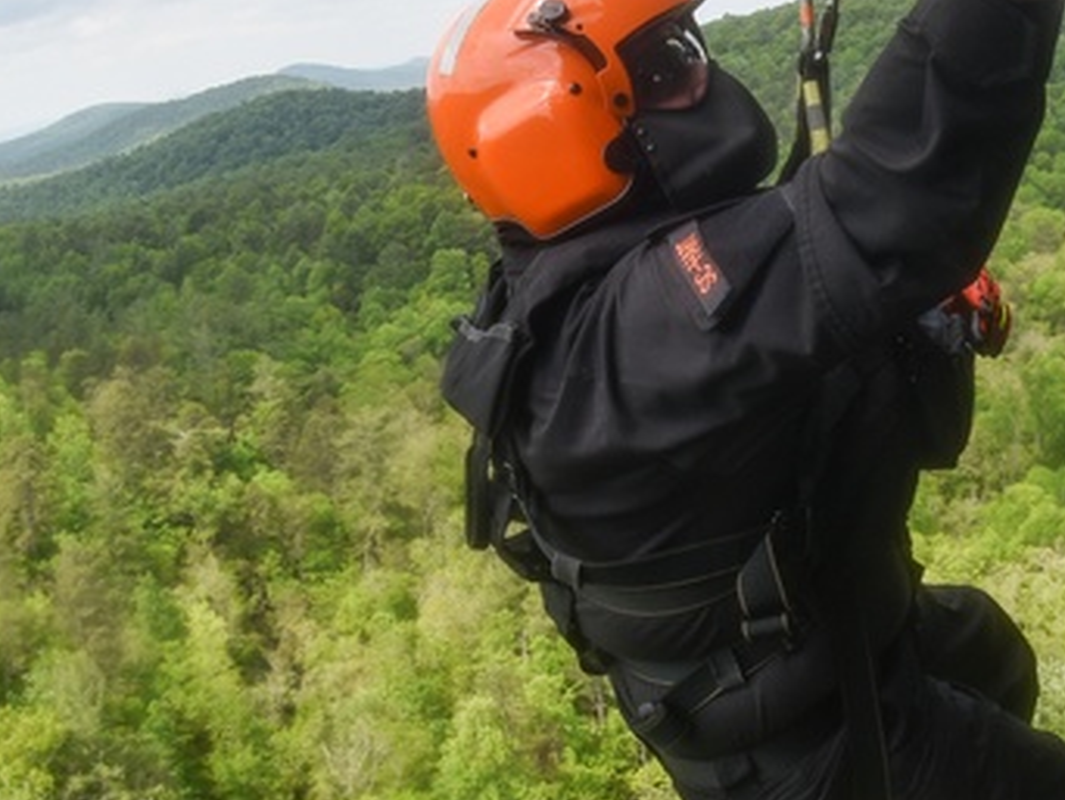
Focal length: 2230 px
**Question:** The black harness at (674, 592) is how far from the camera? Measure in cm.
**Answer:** 222.1 centimeters

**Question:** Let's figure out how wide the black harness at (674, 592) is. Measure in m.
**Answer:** 0.396 meters

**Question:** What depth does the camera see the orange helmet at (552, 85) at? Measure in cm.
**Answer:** 207.2 centimeters

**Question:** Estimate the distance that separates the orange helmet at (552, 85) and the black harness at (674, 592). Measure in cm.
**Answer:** 50.9 centimeters

